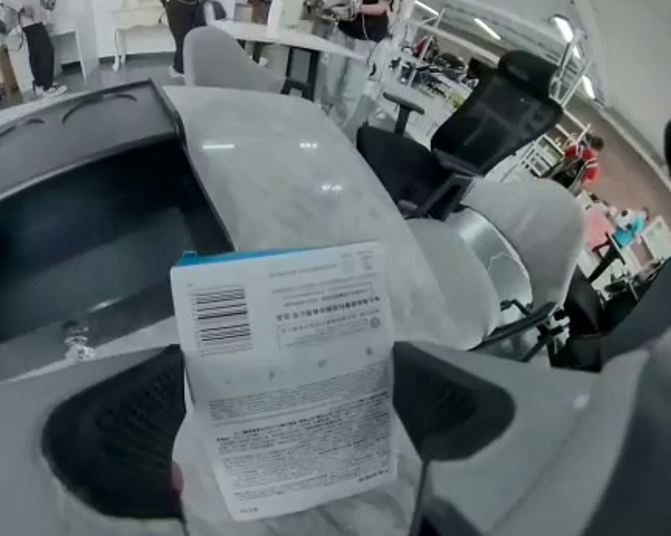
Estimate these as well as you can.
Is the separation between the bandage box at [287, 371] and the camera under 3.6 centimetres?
No.
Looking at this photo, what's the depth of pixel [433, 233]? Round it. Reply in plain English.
The photo places pixel [433, 233] at a depth of 81 centimetres.
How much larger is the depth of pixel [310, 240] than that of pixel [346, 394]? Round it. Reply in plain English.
Measured from the camera, pixel [310, 240] sits behind pixel [346, 394] by 15 centimetres.
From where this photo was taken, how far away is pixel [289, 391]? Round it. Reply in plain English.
By my estimate, pixel [289, 391] is 8 centimetres from the camera.
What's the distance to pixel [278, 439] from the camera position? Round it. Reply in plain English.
Measured from the camera, pixel [278, 439] is 7 centimetres away.
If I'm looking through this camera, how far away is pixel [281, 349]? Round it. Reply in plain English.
In this image, the depth of pixel [281, 349] is roughly 8 centimetres.
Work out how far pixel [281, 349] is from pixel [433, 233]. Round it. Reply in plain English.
The real-world distance between pixel [281, 349] and pixel [433, 233] is approximately 84 centimetres.
